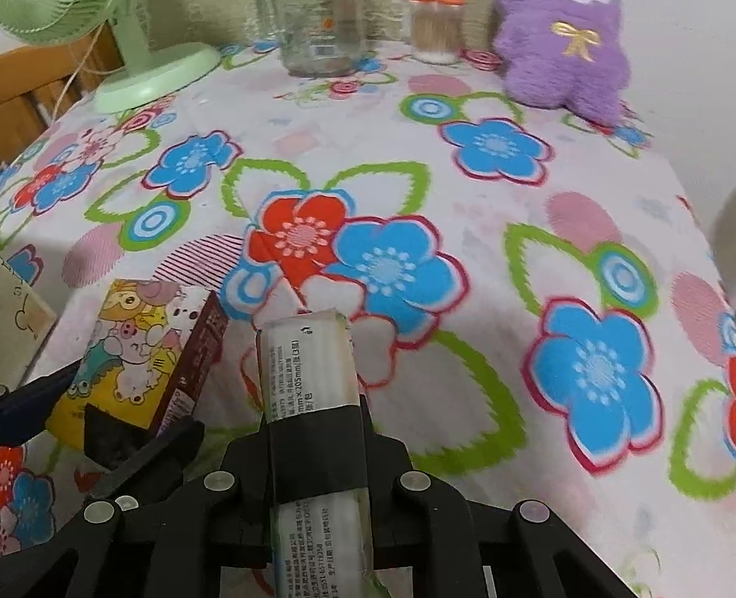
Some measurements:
### Checking: how far is the spot at pixel (134,421) from my camera right now?
10.4 centimetres.

### Checking: how far is the spot at pixel (361,91) from my camera right now?
30.6 centimetres.

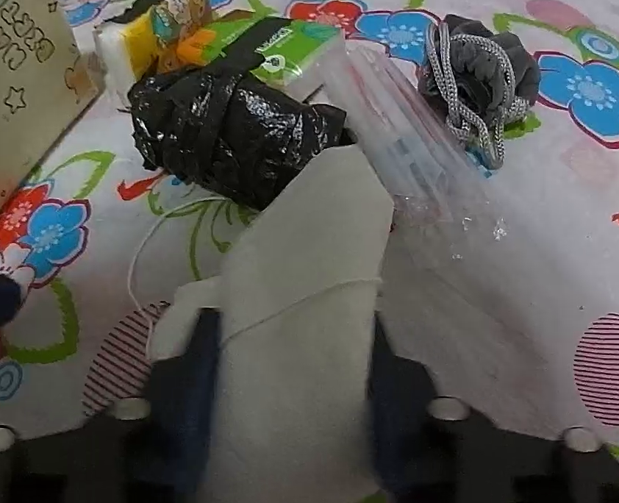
### Checking: how far is the spot at pixel (604,376) from my camera right now?
11.6 centimetres.

### Checking: how far is the spot at pixel (554,231) from my camera right now?
14.9 centimetres.

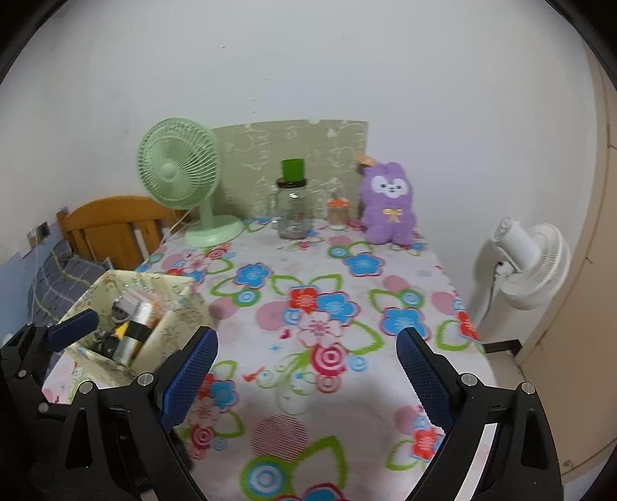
### Checking: how far is the spot at pixel (429,96) from my camera right now?
45.2 centimetres.

### Checking: how far is the spot at pixel (149,299) from my camera right now?
30.1 centimetres.

